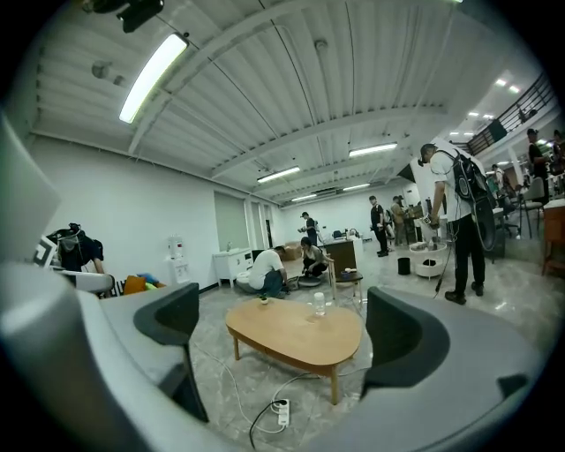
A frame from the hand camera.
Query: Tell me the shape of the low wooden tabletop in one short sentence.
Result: It is a rounded oblong with smooth, curved corners.
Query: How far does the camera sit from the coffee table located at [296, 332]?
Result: approximately 0.66 m
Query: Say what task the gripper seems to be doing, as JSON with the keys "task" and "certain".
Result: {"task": "facing a low wooden table with a clear container on it, holding nothing visible; the exact task is unclear", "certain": false}
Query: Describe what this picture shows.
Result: A wide fisheye view of a large, bright indoor space with several people standing or crouching around, a low piece of wooden furniture in the middle, and the grey and black jaws of a gripper in the foreground.
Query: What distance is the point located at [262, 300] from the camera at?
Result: approximately 1.07 m
